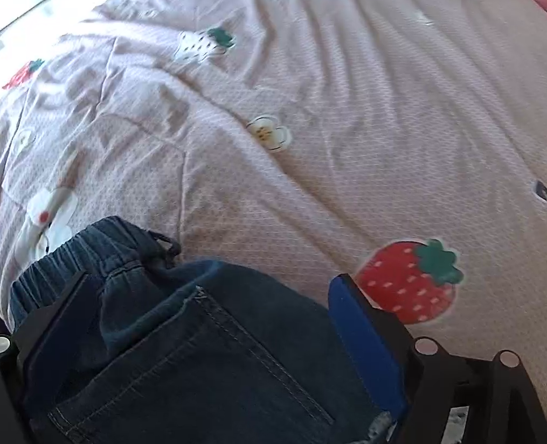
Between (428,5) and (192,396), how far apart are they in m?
0.458

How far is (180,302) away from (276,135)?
15.6 centimetres

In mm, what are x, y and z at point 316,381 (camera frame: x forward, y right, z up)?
(141, 22, -74)

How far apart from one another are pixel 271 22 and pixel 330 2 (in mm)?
87

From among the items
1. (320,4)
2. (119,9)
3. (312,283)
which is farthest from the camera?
(119,9)

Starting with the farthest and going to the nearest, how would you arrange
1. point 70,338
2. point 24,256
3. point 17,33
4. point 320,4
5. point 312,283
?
1. point 17,33
2. point 320,4
3. point 24,256
4. point 312,283
5. point 70,338

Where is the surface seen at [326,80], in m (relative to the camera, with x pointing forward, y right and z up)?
(0.270, 0.051, 0.121)

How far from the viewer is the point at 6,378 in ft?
0.174

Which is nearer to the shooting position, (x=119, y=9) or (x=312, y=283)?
(x=312, y=283)

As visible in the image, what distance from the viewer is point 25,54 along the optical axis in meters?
0.354

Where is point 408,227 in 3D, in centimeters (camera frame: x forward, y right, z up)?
(20.6, 9.0, -0.5)

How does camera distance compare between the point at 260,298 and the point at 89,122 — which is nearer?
the point at 260,298

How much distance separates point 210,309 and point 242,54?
254mm

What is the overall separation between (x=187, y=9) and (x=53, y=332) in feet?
1.377

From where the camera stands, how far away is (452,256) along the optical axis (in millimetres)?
193

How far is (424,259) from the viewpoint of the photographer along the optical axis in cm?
19.5

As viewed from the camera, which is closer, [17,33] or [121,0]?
[121,0]

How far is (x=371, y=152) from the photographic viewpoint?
0.236 meters

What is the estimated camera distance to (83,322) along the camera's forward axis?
0.091 meters

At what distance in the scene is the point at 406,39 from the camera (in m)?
0.290

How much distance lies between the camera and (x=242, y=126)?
9.94 inches

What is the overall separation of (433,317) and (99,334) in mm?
181

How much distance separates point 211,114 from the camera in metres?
0.262
